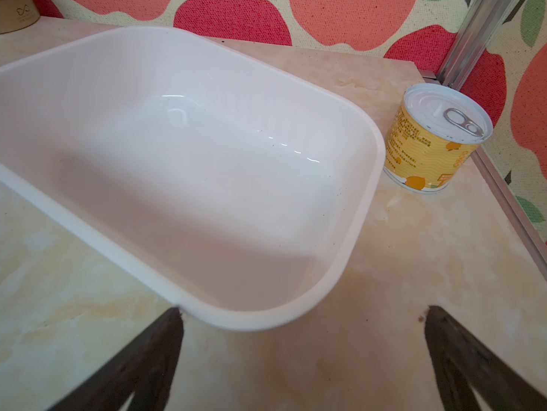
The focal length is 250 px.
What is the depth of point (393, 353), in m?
0.153
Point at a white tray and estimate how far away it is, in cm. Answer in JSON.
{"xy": [199, 162], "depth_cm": 21.9}
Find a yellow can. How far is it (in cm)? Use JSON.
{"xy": [440, 128], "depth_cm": 20.4}
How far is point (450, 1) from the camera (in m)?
0.367
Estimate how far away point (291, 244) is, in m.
0.186
